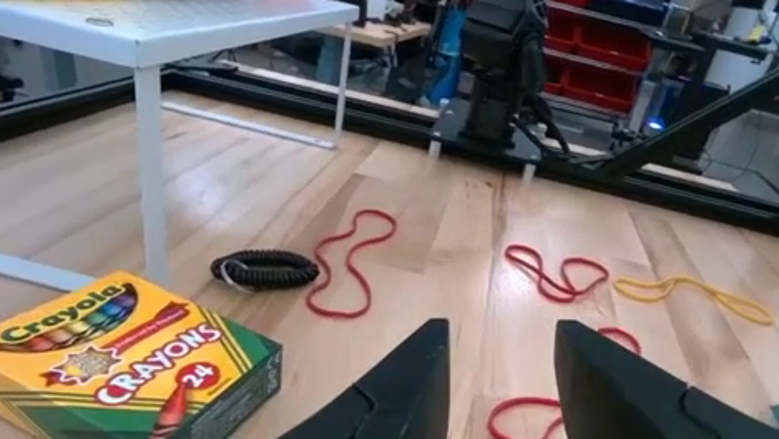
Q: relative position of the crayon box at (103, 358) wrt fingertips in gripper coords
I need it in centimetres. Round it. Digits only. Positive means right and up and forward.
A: (-15, -5, 9)
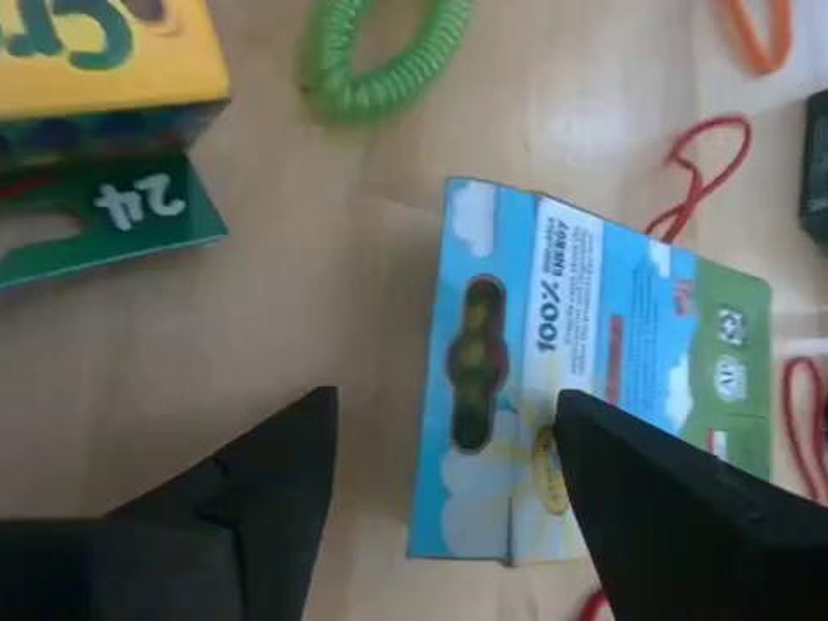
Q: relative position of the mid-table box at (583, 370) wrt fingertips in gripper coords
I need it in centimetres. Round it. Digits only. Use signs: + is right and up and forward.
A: (3, 0, 1)
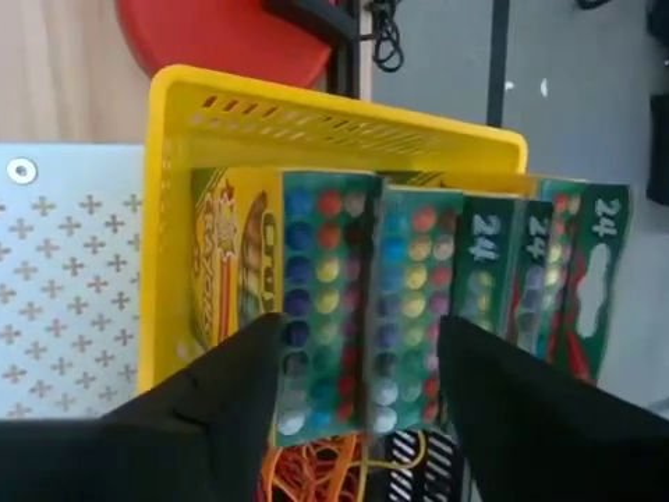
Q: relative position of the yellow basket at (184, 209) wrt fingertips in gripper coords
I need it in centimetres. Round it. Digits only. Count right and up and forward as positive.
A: (-6, 2, 5)
